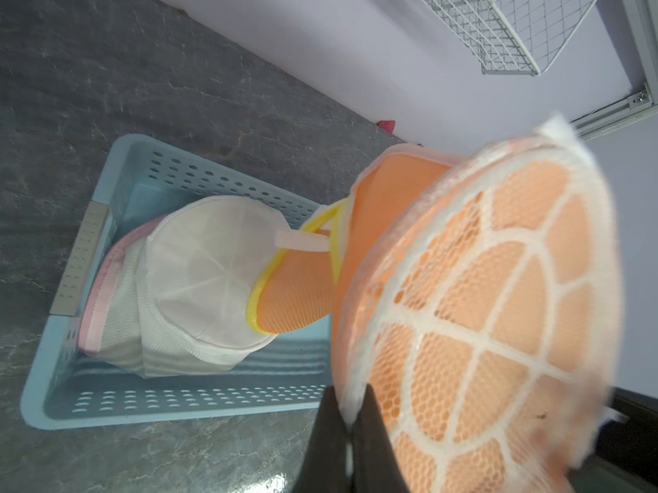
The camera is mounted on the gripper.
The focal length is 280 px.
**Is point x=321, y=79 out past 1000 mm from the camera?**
no

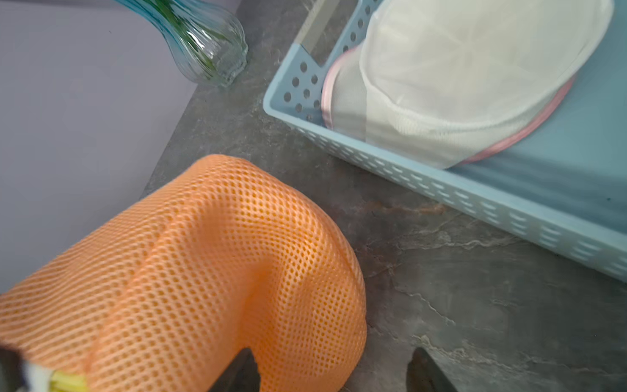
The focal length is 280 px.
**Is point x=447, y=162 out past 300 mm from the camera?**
no

